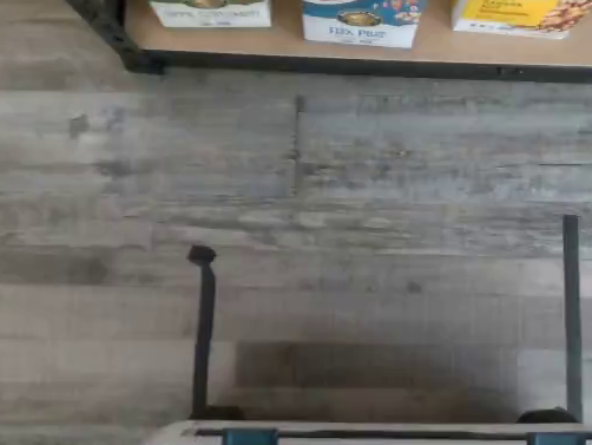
Q: Can you see the bottom shelf?
A: yes
Q: Give me the range from the camera to point (40,171).
A: 93.4 cm
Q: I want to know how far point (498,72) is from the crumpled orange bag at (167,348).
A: no crumpled orange bag in view
